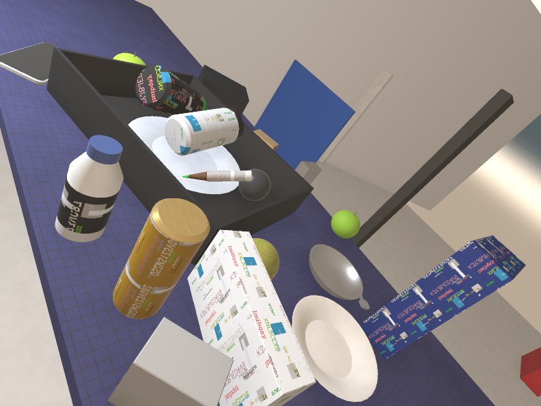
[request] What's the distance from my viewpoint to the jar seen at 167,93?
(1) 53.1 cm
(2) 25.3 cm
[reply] 1
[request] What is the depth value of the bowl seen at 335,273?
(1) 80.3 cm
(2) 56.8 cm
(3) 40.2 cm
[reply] 2
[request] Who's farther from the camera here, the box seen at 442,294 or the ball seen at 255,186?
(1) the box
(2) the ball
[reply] 2
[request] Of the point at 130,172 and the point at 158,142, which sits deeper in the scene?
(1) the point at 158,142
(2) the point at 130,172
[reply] 1
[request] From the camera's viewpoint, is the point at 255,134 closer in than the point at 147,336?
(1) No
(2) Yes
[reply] 1
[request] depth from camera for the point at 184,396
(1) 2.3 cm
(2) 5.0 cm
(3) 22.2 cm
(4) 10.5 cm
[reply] 3
